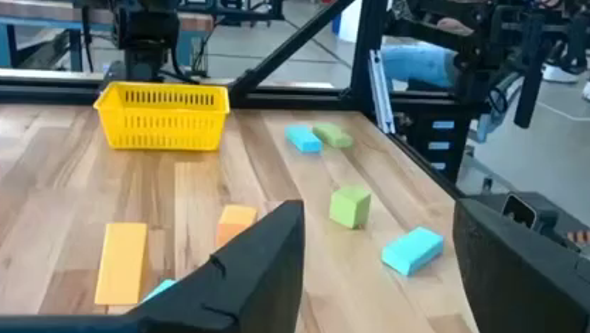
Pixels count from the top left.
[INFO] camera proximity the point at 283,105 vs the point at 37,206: The point at 37,206.
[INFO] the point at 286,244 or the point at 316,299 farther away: The point at 316,299.
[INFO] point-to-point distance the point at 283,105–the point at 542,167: 2.684m.
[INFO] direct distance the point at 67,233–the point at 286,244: 0.389m.
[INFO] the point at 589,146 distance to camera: 3.342m.
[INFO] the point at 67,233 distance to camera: 0.418m.
